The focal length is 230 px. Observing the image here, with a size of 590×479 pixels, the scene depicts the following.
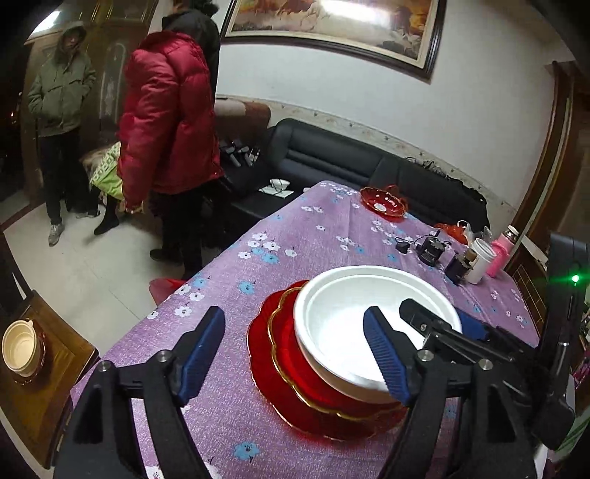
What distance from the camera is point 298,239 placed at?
43.9 cm

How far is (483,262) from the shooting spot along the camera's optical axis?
458 millimetres

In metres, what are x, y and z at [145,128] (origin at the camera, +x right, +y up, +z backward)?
(-0.448, 0.361, -0.503)

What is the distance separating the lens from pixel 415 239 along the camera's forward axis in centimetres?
59.8

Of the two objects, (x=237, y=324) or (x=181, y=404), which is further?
(x=237, y=324)

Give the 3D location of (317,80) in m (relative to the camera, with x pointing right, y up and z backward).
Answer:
(0.187, 1.372, -1.480)

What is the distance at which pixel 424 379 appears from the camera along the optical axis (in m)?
0.058

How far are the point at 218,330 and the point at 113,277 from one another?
1475 mm

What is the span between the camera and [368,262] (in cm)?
45.2

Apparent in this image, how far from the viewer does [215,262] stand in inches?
13.32

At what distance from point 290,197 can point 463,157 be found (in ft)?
4.791

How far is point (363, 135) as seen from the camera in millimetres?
1592

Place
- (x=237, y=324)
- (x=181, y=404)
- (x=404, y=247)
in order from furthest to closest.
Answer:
(x=404, y=247) > (x=237, y=324) > (x=181, y=404)

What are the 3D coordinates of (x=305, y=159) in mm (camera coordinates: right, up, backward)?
(76, 650, -1572)

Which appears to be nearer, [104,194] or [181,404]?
[181,404]

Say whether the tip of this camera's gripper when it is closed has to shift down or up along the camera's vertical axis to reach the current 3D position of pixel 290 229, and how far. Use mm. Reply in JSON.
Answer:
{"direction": "up", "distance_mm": 72}

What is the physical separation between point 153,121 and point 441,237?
2.939 feet

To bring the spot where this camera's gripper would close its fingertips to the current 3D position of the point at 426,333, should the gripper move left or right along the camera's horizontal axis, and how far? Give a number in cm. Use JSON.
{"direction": "right", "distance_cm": 9.4}

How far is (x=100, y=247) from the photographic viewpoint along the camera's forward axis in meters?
1.212

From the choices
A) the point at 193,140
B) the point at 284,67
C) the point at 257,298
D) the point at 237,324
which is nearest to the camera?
the point at 237,324

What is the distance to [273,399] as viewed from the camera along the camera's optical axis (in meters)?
0.164

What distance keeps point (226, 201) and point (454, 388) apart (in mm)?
1342

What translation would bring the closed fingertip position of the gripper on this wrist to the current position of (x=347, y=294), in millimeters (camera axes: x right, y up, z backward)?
(56, -14, -101)

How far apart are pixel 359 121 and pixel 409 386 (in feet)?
6.185

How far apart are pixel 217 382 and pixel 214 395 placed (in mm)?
15

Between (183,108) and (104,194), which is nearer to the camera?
(183,108)

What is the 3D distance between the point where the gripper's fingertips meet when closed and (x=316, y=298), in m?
0.083
